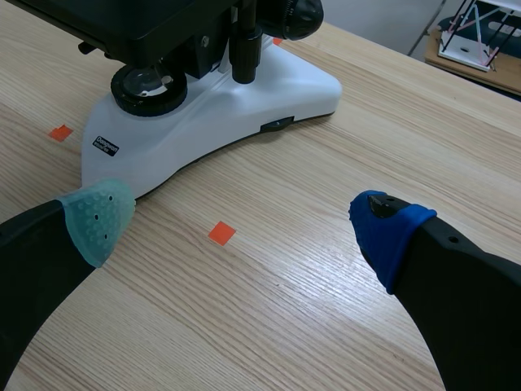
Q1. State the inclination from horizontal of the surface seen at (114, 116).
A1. 30°

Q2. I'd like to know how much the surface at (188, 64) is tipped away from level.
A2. 78°

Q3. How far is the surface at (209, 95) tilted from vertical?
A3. 63°

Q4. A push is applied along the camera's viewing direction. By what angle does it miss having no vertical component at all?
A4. 59°

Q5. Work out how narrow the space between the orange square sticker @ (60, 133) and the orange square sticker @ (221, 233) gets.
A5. 195 mm

